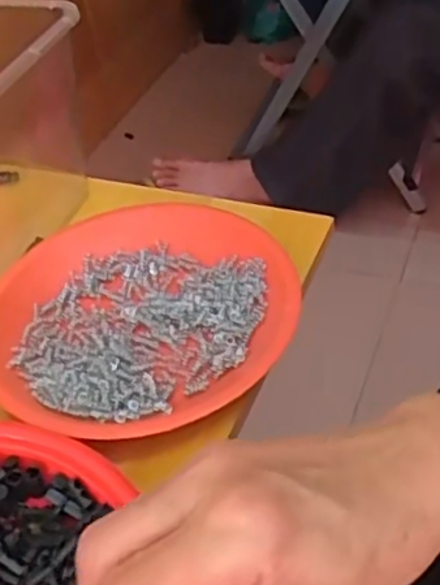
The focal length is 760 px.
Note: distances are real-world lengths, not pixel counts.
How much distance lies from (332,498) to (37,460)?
8.28 inches

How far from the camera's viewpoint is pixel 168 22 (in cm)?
168.7

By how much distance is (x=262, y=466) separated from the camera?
24.0 cm

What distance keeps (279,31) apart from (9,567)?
1665 millimetres

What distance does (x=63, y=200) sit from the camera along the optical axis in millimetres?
618

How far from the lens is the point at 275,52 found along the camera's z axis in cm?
170.5

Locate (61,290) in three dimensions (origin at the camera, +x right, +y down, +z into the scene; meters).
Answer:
(-0.107, -0.001, 0.516)

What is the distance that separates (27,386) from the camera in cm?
44.4

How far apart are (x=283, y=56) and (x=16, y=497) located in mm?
1444

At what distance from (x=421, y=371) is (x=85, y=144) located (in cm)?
105.5

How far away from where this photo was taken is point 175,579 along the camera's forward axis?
8.82 inches

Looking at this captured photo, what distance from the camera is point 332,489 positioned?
0.785 ft

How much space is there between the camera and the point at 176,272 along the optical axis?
0.52m

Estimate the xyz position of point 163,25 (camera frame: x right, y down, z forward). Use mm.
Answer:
(-125, -596, 1687)

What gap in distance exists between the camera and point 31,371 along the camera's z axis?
458 mm

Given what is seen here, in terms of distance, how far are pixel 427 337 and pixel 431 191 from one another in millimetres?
341

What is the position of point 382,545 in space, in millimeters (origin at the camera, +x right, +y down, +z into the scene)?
(51, 80, 238)
